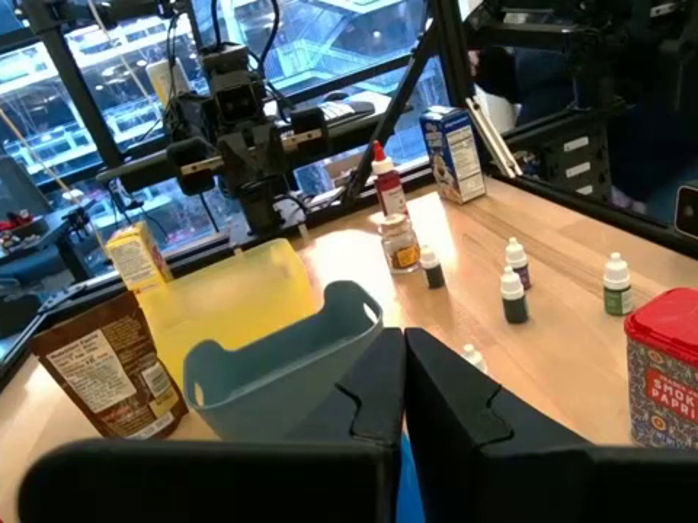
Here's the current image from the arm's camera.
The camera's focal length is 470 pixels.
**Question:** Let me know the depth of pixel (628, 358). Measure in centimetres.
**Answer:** 23.9 cm.

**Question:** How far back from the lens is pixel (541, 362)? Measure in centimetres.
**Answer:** 33.9 cm.

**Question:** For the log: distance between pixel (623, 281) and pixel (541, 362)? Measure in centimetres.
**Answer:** 8.6 cm.

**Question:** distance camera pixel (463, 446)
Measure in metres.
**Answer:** 0.062 m.

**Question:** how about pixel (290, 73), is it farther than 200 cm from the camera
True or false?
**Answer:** True.

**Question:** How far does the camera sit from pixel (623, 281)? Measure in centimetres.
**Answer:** 34.3 cm.

